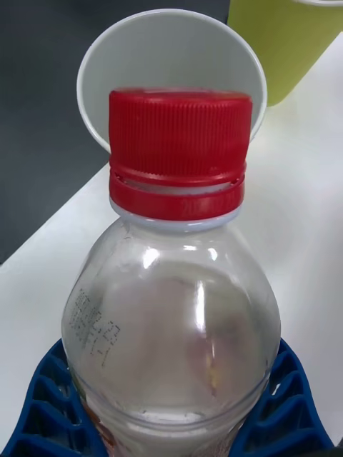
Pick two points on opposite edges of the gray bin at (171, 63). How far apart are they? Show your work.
Actual span ≈ 20.7 cm
Edges: (76, 86), (262, 70)
Span in the image = √((262 - 76)² + (86 - 70)²) = 187 px
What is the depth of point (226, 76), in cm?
37.0
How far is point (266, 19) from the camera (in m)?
0.38
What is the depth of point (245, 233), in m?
0.51
